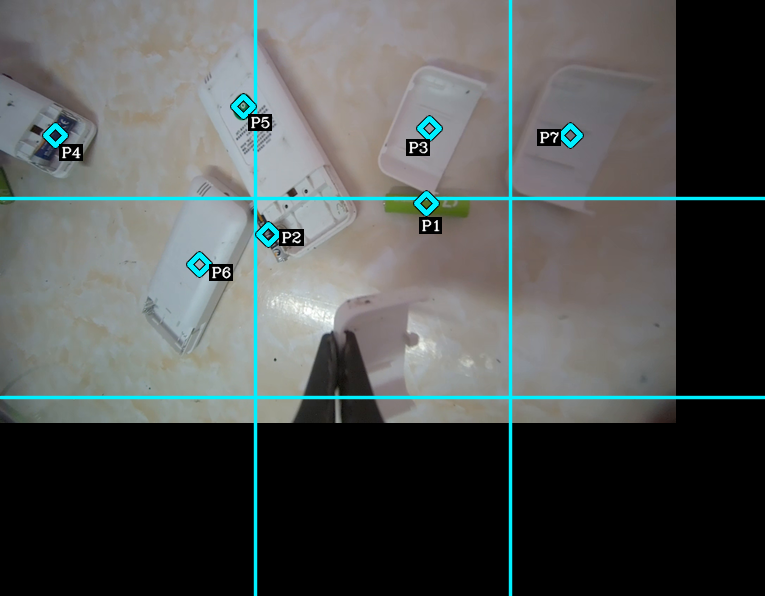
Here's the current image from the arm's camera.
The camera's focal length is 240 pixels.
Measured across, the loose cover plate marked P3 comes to 1.4 in.
